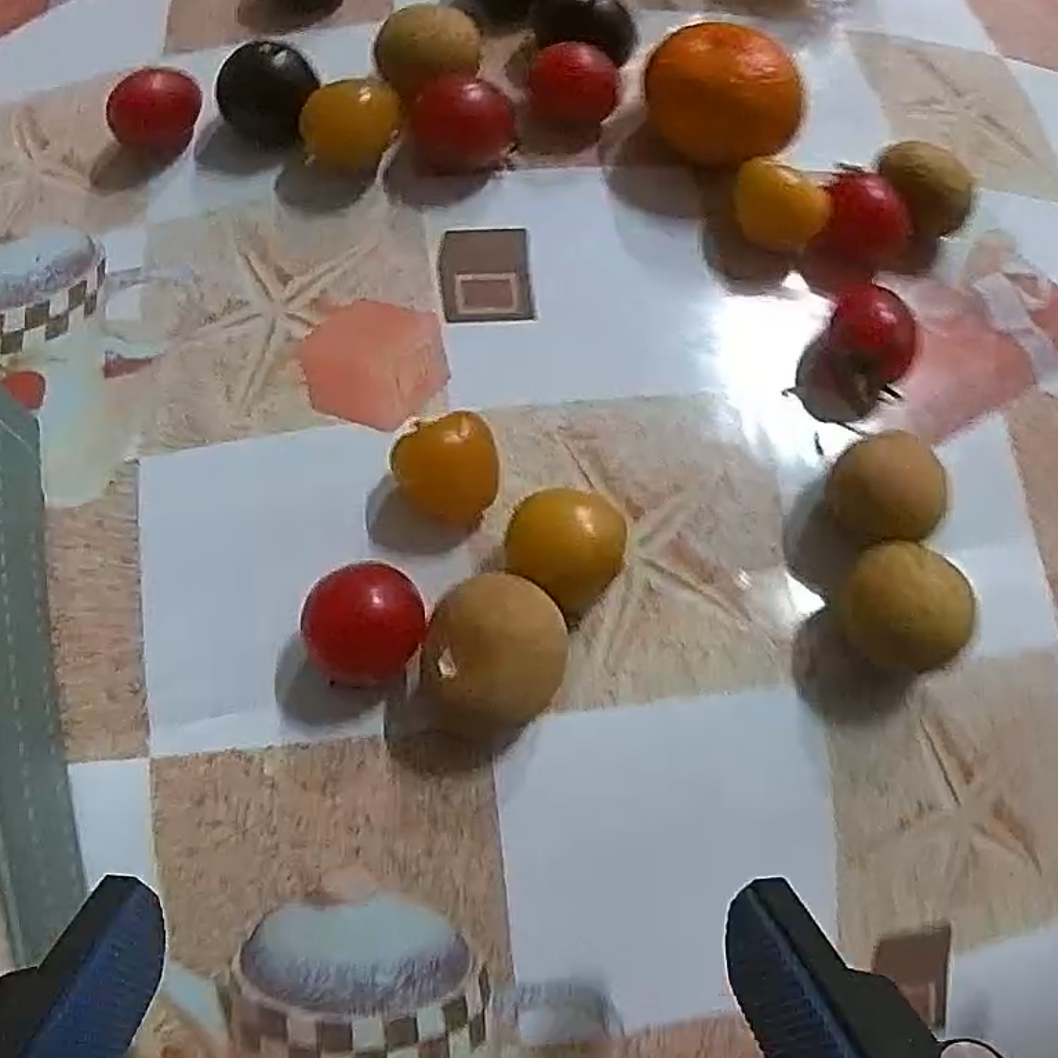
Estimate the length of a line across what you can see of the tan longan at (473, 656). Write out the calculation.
True size ≈ 2.5 cm
Edges: (425, 641), (561, 684)
Size in the image = √((561 - 425)² + (684 - 641)²) = 143 px
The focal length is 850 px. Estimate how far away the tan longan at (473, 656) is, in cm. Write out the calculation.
Distance from the camera = focal length × true size / size in the image = 850 × 2.5 / 143 = 14.9 cm
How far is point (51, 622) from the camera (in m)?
0.166
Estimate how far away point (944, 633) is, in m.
0.136
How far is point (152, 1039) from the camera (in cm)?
15.3
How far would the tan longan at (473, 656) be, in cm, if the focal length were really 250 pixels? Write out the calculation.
Distance from the camera = focal length × true size / size in the image = 250 × 2.5 / 143 = 4.4 cm
